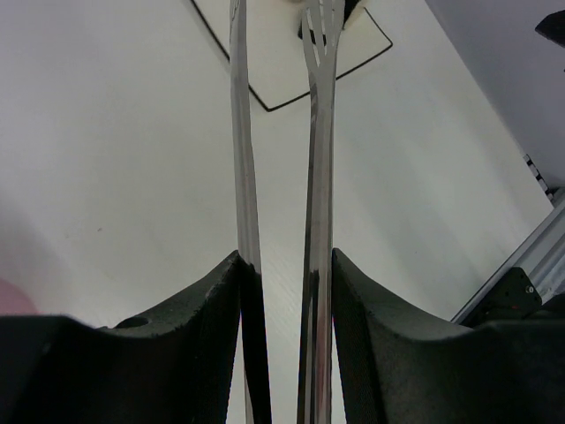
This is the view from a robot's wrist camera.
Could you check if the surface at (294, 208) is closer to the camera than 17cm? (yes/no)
no
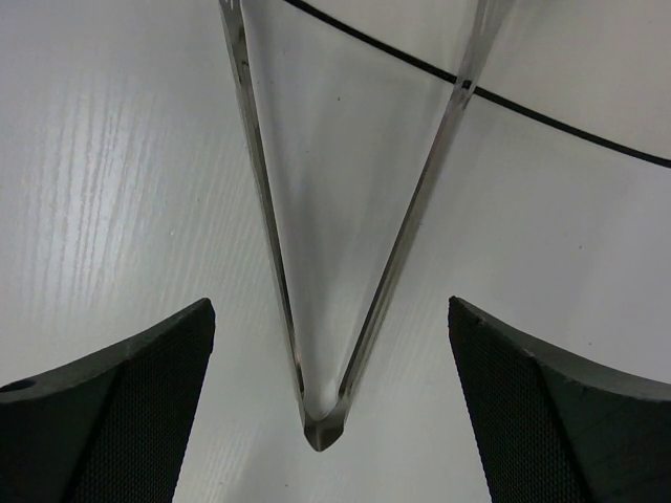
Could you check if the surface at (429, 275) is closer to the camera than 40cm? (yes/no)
yes
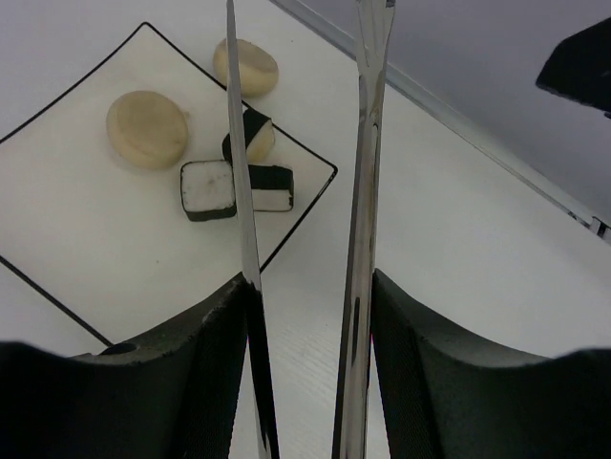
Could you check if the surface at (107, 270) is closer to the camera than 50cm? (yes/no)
yes
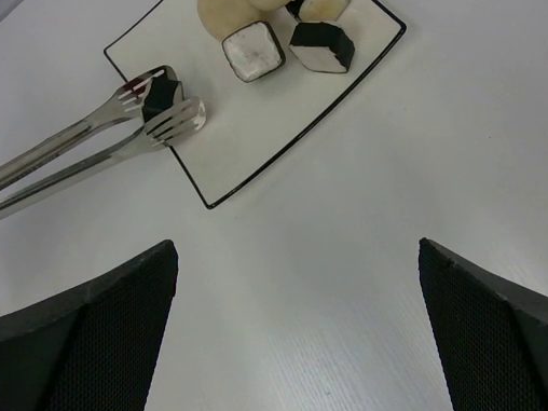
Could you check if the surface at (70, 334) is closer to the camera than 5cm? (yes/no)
no
